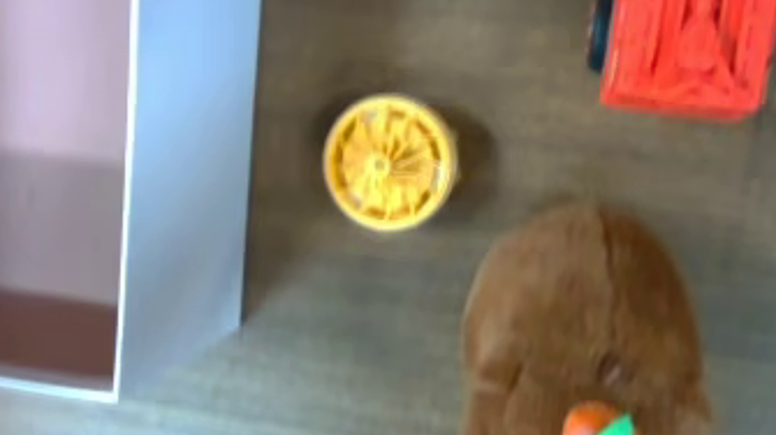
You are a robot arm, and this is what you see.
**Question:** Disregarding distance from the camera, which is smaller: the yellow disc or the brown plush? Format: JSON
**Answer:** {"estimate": "yellow disc"}

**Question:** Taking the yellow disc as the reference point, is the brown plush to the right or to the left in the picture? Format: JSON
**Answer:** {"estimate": "right"}

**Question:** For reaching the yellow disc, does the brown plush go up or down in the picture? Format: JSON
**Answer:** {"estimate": "up"}

